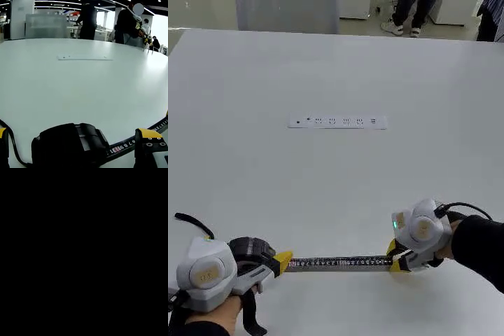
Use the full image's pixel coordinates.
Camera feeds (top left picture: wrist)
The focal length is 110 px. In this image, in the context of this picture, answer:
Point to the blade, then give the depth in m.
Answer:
(162,125), 0.198 m

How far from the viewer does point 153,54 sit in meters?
1.143

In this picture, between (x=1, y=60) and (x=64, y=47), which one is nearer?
(x=1, y=60)

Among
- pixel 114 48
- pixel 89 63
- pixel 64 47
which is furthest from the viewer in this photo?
pixel 114 48

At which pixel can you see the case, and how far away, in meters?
(68,153), 0.077 meters

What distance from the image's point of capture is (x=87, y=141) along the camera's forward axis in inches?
3.38

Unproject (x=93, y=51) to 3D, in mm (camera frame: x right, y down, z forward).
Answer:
(66, -212, 692)

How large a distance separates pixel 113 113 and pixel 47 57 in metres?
0.388

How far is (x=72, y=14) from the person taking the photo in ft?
16.886

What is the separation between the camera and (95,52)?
0.679 metres

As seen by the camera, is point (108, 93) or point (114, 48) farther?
point (114, 48)

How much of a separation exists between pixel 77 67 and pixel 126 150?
1.122ft

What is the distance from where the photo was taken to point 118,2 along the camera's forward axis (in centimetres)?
424.1

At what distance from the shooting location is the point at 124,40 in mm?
1337

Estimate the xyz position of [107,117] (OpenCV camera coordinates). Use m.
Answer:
(0.051, 0.072, 0.226)

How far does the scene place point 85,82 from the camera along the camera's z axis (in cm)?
33.7

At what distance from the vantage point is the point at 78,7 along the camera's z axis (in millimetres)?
5183

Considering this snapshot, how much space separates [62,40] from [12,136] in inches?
35.90

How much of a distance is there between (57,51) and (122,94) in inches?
17.36
